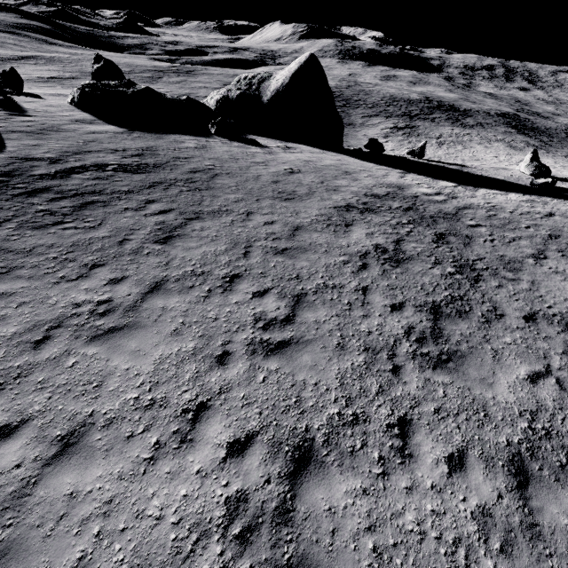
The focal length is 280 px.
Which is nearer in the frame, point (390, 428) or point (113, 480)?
point (113, 480)

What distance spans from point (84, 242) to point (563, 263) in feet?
58.4

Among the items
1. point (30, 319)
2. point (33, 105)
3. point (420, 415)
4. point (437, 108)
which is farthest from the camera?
point (437, 108)

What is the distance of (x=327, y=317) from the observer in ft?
26.0

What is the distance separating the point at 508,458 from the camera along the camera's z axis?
5527mm

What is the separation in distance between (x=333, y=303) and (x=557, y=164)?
4790 centimetres

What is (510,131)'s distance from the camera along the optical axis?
58469 mm

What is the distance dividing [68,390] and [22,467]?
1339 mm

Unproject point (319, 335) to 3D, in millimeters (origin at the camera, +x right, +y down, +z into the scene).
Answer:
(936, 1353, 7398)

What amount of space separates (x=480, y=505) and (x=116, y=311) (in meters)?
8.67

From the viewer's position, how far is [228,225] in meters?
10.9

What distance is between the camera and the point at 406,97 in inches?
2680

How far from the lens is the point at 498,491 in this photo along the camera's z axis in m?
5.08

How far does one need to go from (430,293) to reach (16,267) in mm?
12443

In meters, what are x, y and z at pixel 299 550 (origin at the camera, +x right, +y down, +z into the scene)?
(0.23, 3.98, 4.23)

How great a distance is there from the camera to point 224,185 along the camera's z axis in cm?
1350

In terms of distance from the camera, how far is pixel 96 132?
16.8 m

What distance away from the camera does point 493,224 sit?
536 inches

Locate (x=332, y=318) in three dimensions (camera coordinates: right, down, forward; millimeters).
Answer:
(1347, 951, 7906)

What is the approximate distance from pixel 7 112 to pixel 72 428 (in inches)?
877

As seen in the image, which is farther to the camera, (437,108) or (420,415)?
(437,108)

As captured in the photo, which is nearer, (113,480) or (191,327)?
(113,480)

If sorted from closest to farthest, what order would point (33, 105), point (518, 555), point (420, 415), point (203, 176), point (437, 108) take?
point (518, 555) → point (420, 415) → point (203, 176) → point (33, 105) → point (437, 108)
